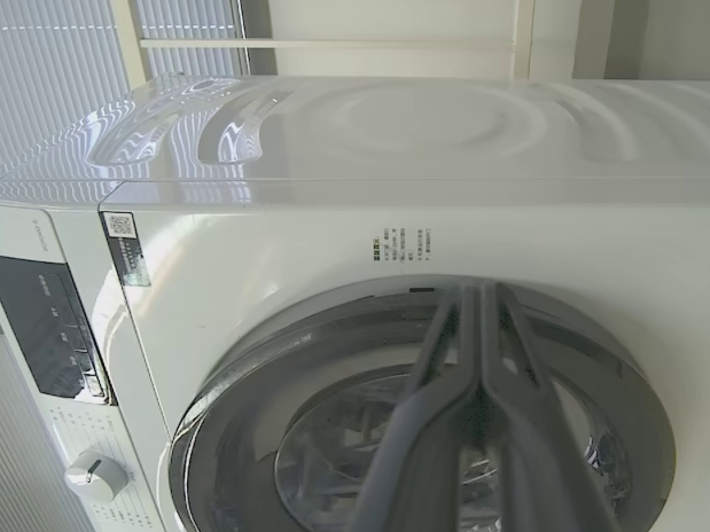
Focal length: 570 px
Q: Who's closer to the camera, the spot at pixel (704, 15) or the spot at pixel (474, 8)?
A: I'd say the spot at pixel (704, 15).
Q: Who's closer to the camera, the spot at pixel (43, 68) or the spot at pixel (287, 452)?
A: I'd say the spot at pixel (287, 452).
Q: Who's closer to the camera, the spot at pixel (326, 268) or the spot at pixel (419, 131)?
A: I'd say the spot at pixel (326, 268).
